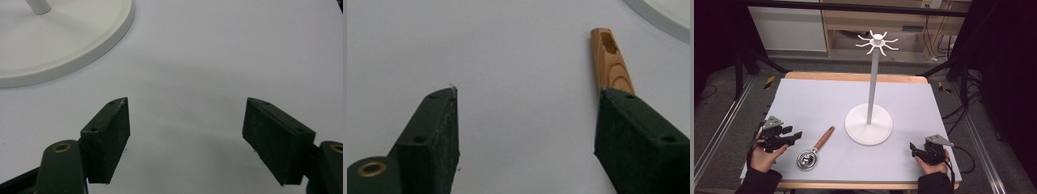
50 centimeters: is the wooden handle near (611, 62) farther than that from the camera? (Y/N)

N

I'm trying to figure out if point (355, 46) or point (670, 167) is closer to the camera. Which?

point (670, 167)

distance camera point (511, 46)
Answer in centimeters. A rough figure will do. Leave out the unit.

23

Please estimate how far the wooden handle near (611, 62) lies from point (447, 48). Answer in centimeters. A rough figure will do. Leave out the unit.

11

